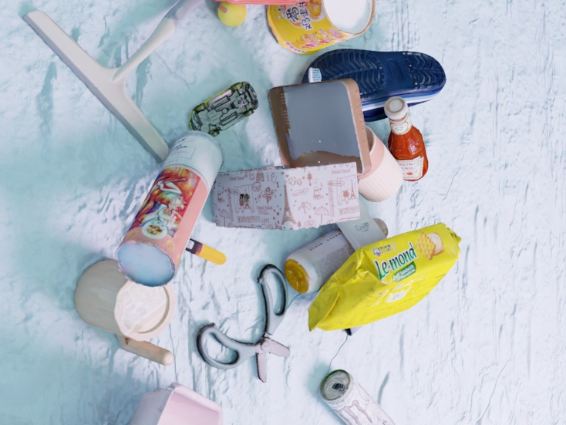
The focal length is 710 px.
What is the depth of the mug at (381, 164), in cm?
111.6
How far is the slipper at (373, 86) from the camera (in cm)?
111.7
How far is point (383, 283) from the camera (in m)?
1.032
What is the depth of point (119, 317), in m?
0.801
